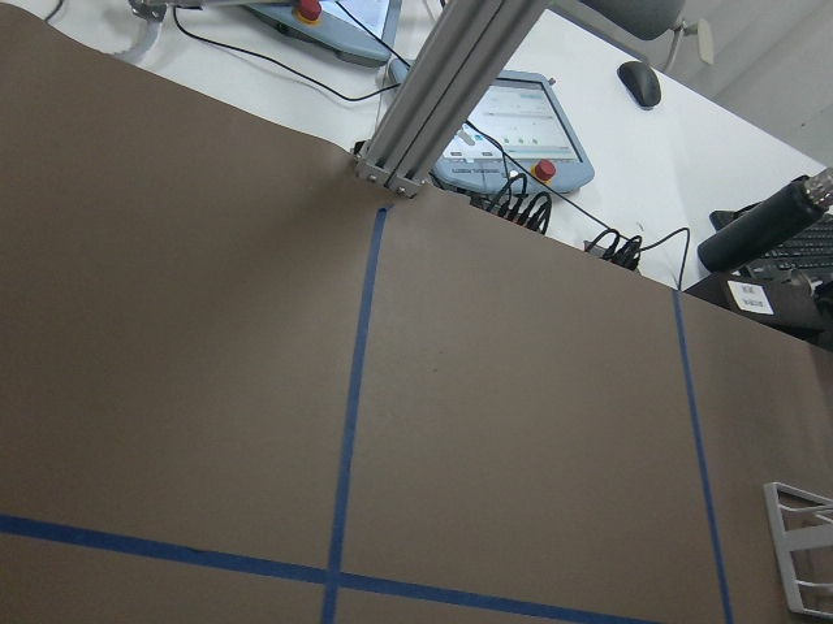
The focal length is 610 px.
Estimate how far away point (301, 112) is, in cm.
76.4
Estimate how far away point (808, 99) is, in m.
2.01
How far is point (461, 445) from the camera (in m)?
0.53
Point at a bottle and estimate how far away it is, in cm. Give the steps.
Position in the image: (799, 204)
Edge pixels: (759, 203), (784, 241)
Span in the image = √((784 - 759)² + (241 - 203)²) = 45 px
Physical span ≈ 6.9 cm
Distance = focal length × physical span / span in the image = 610 × 6.9 / 45 = 93.5 cm
